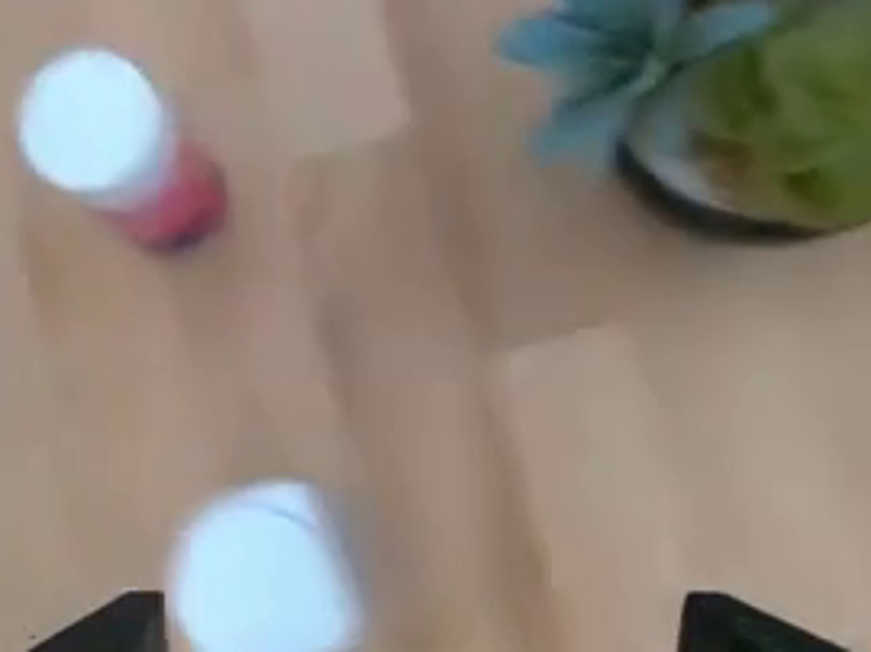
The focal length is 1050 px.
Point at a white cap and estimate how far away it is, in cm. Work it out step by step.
Pixel: (98, 137)
Endpoints: (26, 90), (173, 164)
Apparent size = sqrt((173 - 26)**2 + (164 - 90)**2) = 165 px
Actual size ~ 4.3 cm
Distance from the camera = focal length * actual size / apparent size = 1050 * 4.3 / 165 = 27.4 cm
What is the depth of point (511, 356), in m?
0.335
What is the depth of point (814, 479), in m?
0.319
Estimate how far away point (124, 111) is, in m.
0.276
